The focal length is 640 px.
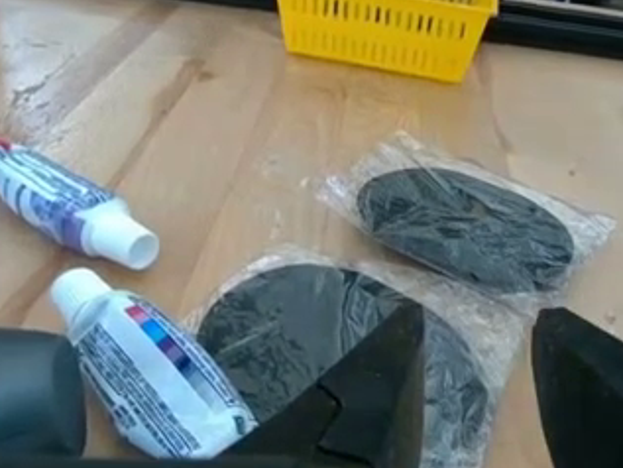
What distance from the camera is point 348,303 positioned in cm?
23.5

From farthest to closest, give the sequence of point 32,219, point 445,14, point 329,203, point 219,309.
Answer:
point 445,14, point 329,203, point 32,219, point 219,309

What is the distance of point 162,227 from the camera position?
27.7 cm

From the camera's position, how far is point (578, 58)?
511mm

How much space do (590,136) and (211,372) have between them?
30.0cm

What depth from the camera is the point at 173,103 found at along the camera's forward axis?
0.38m

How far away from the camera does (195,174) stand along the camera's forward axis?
31.3cm

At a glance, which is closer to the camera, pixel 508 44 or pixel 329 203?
pixel 329 203

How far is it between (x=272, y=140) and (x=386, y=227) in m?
0.10

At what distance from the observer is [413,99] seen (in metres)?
0.41

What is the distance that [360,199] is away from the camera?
29.3 centimetres

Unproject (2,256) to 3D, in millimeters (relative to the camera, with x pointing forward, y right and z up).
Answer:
(256, -111, -8)

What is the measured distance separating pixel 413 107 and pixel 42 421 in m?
0.29

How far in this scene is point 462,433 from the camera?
19.1 centimetres

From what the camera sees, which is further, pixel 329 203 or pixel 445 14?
pixel 445 14

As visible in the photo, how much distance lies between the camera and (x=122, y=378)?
0.19 meters

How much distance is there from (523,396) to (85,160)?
0.735 feet

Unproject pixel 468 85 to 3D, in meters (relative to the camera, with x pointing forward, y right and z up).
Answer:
(0.438, 0.110, 0.104)

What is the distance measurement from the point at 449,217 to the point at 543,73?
0.26 m

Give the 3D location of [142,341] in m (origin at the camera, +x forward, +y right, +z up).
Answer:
(0.193, -0.047, -0.030)

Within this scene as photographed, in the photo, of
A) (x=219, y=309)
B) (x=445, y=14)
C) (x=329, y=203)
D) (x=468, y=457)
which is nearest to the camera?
(x=468, y=457)

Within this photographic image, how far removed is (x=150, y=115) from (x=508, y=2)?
347mm

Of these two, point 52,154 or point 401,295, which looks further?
point 52,154
